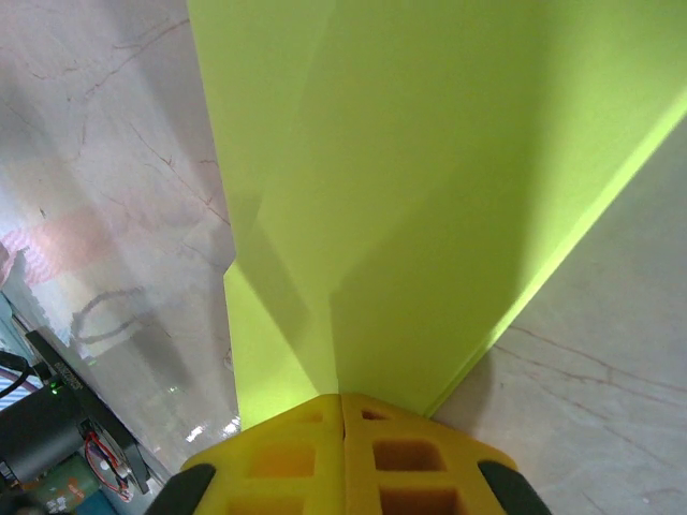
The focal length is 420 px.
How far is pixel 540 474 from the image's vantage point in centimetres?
6.5

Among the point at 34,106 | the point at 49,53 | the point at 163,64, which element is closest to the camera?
the point at 163,64

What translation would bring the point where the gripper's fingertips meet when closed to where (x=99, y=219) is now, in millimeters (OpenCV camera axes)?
(-85, -49, 54)

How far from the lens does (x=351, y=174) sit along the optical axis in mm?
63

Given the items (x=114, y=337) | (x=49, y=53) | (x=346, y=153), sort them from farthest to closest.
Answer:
(x=114, y=337)
(x=49, y=53)
(x=346, y=153)

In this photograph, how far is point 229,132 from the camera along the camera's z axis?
77 millimetres

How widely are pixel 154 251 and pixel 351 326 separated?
3.05 inches

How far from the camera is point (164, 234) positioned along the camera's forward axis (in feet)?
0.38

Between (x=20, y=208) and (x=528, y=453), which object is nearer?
(x=528, y=453)

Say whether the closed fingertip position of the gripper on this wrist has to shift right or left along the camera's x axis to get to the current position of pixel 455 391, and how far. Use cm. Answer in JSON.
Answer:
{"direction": "right", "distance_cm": 1.8}

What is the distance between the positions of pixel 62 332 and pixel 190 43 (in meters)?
0.30

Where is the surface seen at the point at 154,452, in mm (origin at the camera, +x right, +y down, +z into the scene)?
(-121, 127, 275)

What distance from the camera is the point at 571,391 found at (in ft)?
0.18

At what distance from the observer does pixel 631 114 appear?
3.9 centimetres

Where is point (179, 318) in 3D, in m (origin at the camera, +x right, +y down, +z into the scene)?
(-0.052, 0.019, 0.137)

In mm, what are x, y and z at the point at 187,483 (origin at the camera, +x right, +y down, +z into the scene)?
(-21, 32, 59)

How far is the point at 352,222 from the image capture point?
2.63 inches

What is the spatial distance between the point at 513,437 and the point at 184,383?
13.4 cm

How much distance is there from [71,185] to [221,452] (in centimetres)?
12.7

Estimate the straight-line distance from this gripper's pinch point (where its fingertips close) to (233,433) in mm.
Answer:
78

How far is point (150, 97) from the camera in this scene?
9.1cm

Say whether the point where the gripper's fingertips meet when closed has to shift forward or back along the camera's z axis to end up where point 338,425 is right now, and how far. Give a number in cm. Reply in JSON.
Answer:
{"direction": "back", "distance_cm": 1.8}

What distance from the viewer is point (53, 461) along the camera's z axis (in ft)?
1.12

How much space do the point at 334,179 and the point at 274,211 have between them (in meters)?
0.02

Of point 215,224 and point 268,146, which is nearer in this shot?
point 268,146

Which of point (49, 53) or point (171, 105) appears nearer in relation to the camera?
point (171, 105)

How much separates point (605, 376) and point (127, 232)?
13.2cm
